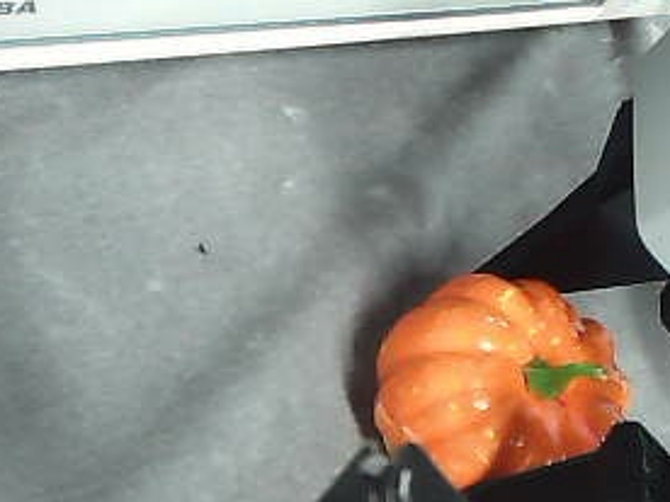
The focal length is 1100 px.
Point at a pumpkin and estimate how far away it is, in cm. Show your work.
Position in the image: (501, 381)
Endpoints: (376, 406), (612, 340)
Apparent size = sqrt((612 - 376)**2 + (406 - 340)**2) = 245 px
True size ~ 7.9 cm
Distance = focal length * true size / apparent size = 1100 * 7.9 / 245 = 35.5 cm
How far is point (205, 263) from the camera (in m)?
0.359
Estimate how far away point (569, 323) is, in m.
0.344
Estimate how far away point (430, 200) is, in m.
0.415
